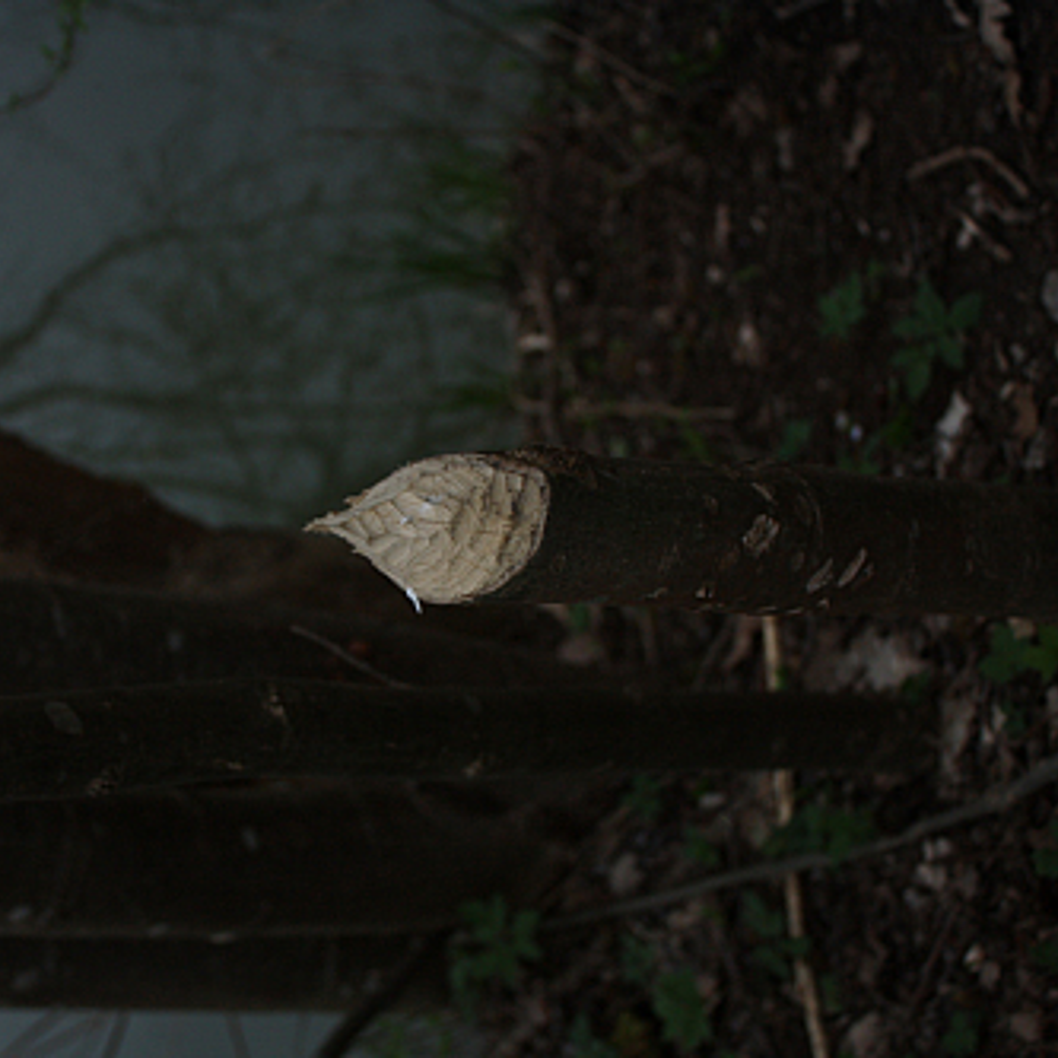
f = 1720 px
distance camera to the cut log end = 2.7 feet
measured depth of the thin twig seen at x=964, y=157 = 4.2 feet
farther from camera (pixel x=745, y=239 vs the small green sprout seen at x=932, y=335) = Pixel x=745, y=239
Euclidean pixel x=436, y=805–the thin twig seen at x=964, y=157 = 2.2 feet
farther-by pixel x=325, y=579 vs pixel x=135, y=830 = 1.2 feet
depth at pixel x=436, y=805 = 4.7 feet
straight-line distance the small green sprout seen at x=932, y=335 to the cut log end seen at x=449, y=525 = 2.0 feet
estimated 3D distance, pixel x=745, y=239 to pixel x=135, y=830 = 2.5 feet
